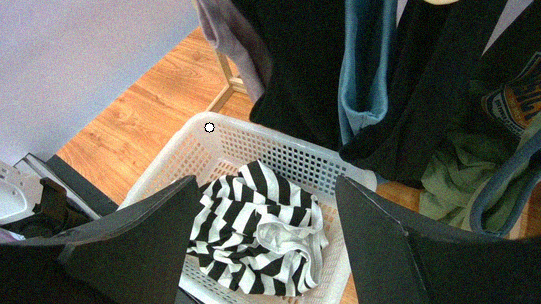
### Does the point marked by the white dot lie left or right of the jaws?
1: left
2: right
1: left

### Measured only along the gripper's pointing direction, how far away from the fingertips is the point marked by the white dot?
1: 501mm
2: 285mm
2: 285mm

